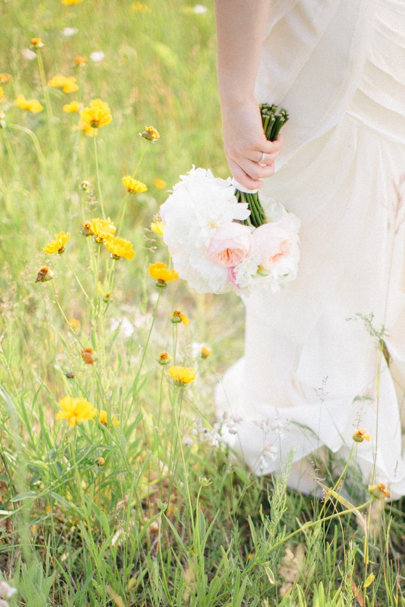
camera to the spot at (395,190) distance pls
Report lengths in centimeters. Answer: 136.0 cm
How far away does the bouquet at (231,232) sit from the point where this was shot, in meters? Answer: 1.255 m
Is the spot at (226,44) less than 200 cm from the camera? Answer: yep
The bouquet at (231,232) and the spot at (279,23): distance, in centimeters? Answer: 31.0 cm
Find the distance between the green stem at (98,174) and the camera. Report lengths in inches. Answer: 51.4 in
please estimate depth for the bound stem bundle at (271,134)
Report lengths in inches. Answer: 51.0 in
